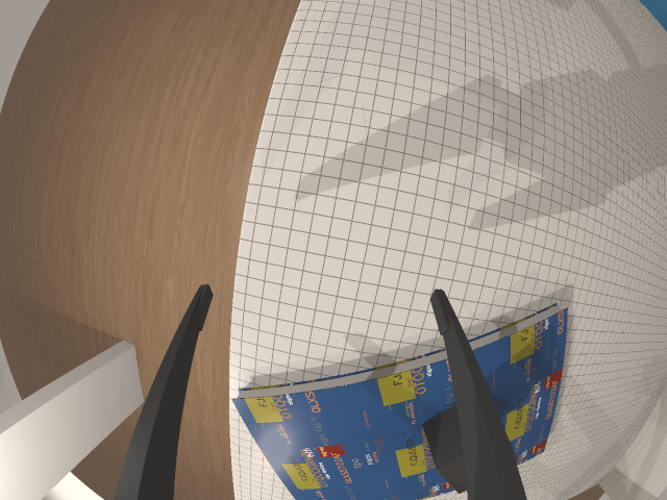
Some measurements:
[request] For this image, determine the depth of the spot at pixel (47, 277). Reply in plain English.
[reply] The camera sees the spot at pixel (47, 277) at a depth of 1.087 m.
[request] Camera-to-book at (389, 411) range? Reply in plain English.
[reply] From the lens, the book at (389, 411) is about 0.145 m away.
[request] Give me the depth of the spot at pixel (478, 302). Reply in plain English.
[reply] The camera sees the spot at pixel (478, 302) at a depth of 0.147 m.
